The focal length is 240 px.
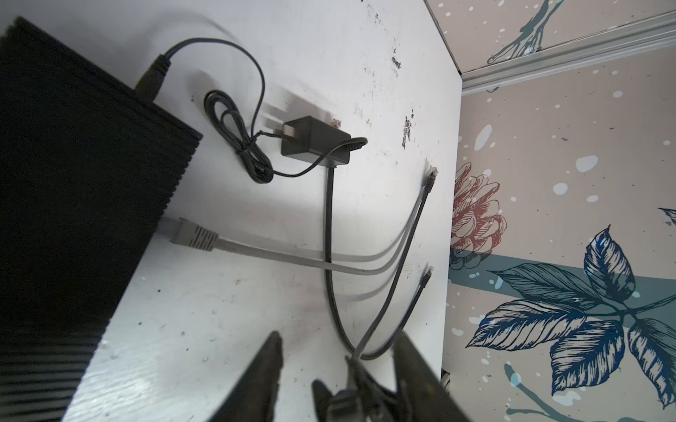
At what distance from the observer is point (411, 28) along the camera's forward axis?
370 mm

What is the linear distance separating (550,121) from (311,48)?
596 millimetres

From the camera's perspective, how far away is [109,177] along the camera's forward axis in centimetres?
9.9

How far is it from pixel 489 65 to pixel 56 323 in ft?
2.625

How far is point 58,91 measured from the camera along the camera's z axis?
88 millimetres

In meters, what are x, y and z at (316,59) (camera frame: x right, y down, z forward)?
(-0.018, -0.128, 0.222)

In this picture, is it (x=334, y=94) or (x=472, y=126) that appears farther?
(x=472, y=126)

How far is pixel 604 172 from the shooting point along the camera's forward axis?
46.8cm

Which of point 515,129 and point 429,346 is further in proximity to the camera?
point 515,129

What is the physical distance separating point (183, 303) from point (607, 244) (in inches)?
27.11

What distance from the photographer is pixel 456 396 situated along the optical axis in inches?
23.54

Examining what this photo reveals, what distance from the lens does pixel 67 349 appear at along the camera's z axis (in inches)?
3.65

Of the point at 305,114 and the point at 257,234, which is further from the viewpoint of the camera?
the point at 305,114

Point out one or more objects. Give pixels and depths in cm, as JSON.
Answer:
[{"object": "small black adapter block", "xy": [314, 140], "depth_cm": 17.6}, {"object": "switch", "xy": [80, 190], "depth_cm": 9.3}, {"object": "grey plug", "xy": [194, 236], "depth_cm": 13.4}]

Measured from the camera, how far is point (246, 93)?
171mm

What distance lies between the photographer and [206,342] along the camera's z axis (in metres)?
0.157

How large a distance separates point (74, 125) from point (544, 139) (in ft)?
2.404

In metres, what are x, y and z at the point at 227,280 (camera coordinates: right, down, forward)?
(-0.076, 0.049, 0.166)
